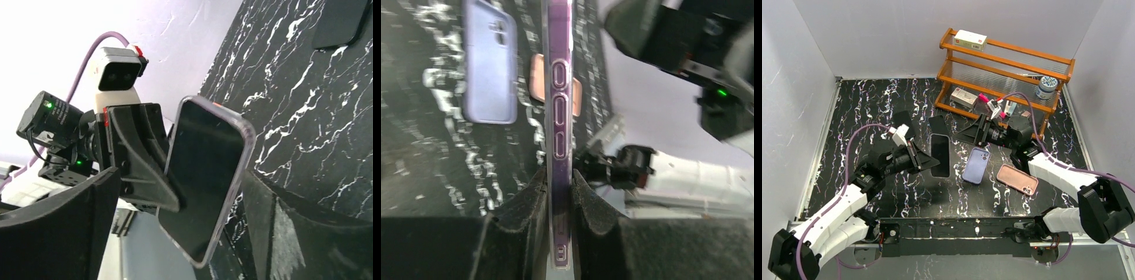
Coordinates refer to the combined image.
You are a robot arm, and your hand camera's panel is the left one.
Teleop check — nudging the hand 1 centimeter forward, would it still be short of the phone near column 205, row 175? True or false? True
Tell me the sideways distance I'd have to cover to line up with the phone near column 205, row 175. A rough figure will do. Right: 2 centimeters
